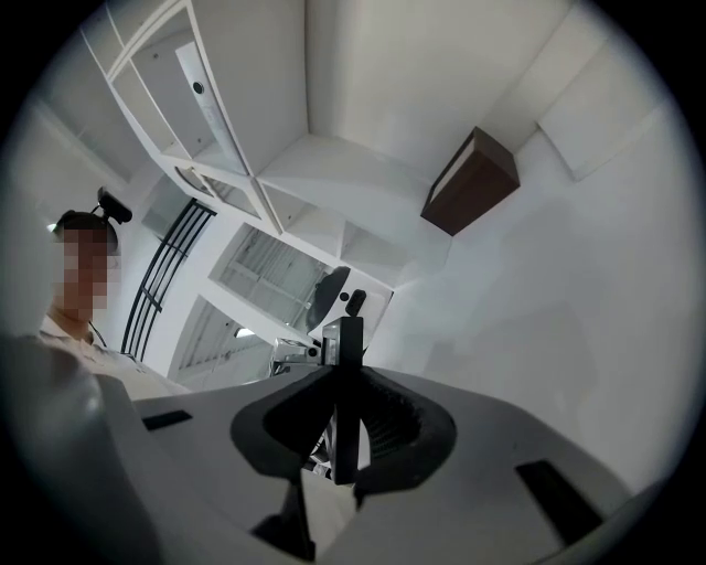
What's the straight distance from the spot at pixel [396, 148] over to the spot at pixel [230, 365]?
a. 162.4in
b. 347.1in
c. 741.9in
a.
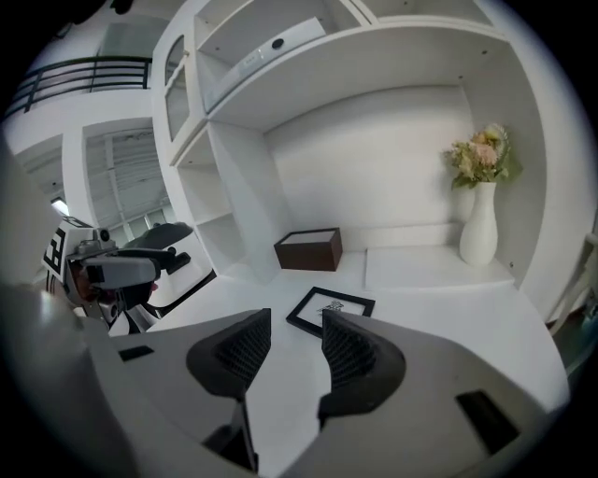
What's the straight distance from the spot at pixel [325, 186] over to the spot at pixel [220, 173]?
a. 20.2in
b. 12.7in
b.
